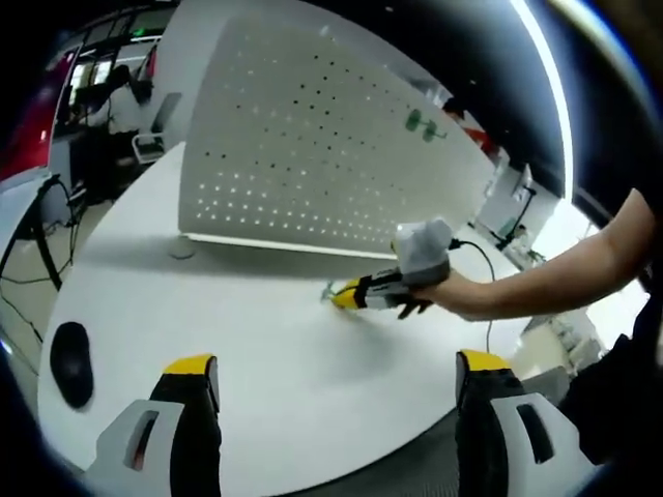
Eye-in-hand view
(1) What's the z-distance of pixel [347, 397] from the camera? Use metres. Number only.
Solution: 0.223
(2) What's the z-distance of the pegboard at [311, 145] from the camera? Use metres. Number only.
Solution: 0.309
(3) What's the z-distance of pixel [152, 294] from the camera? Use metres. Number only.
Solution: 0.215
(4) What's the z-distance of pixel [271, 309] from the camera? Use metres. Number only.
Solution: 0.292
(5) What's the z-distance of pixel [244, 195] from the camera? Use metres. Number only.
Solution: 0.321
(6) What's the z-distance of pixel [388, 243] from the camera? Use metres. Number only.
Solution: 0.524
